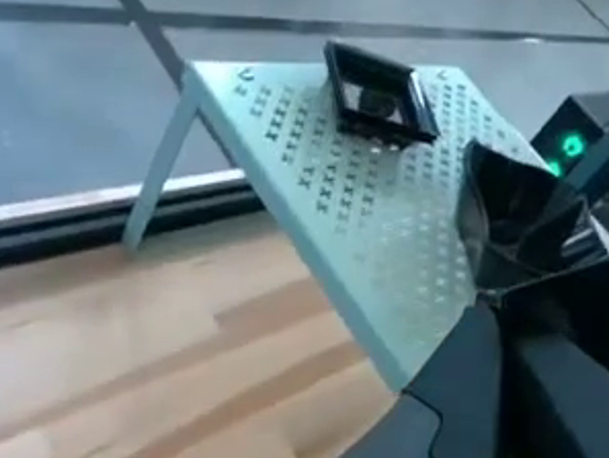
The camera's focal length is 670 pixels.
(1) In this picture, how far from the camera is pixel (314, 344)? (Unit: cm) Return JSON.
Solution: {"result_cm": 47.2}
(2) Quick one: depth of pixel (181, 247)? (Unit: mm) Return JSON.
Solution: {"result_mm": 482}
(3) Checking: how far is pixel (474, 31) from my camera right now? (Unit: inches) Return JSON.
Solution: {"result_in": 136.6}
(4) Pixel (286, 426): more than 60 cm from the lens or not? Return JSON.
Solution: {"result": false}
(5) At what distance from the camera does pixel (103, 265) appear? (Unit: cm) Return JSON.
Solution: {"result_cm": 44.7}
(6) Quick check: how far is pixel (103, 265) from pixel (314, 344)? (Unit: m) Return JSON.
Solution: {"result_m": 0.144}
